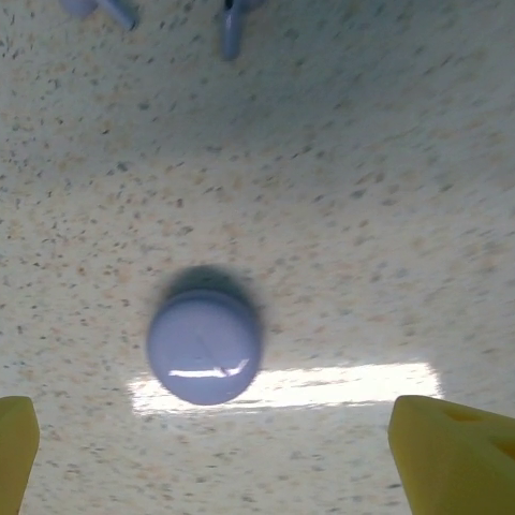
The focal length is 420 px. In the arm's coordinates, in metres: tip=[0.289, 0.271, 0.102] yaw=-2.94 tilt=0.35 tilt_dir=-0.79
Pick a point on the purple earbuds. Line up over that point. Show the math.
Purple earbuds: pixel (232, 27)
Where the gripper would land: (251, 313)
Error right in the picture ≈ -0.007 m
Error up in the picture ≈ 0.109 m
Picture right, in the arm's axes = (cos(yaw), sin(yaw)) = (cos(-2.94), sin(-2.94)) = (-0.980, -0.200)
Picture up, in the arm's axes = (-sin(yaw), cos(yaw)) = (0.200, -0.980)
Move = error right · picture right + error up · picture up = -0.007 · (-0.980, -0.200) + 0.109 · (0.200, -0.980) = (0.029, -0.105) m
Goal = tip + move = (0.289, 0.271) + (0.029, -0.105) = (0.318, 0.166) m
Length of the move = √(0.029² + (-0.105)²) = 0.109 m
Lined up to begin with (within 0.02 m)? 0.109 ≥ 0.02, so no
